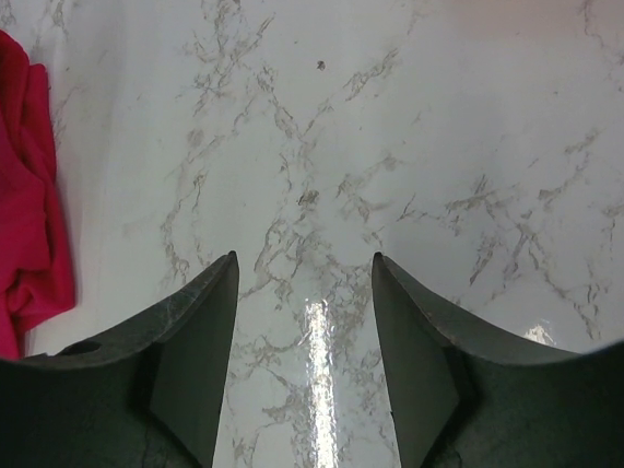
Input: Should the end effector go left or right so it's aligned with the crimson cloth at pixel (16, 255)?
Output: Left
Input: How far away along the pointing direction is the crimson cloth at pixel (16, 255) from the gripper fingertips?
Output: 82 mm
